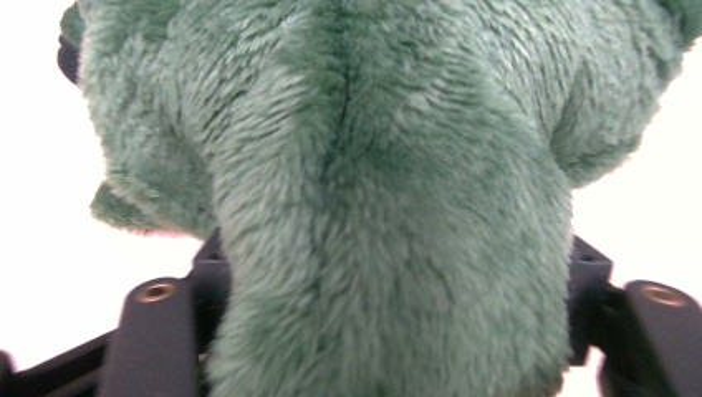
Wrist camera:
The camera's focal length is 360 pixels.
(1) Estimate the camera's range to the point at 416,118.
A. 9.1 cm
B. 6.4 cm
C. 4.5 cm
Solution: B.
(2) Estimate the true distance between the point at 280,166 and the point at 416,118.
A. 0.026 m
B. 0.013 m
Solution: A.
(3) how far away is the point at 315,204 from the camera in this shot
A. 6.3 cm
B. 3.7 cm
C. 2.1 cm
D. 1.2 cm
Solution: A.
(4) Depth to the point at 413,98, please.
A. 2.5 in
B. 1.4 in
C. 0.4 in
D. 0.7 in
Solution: A.
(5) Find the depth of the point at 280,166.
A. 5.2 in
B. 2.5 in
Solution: B.
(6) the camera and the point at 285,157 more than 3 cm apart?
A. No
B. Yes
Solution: B.
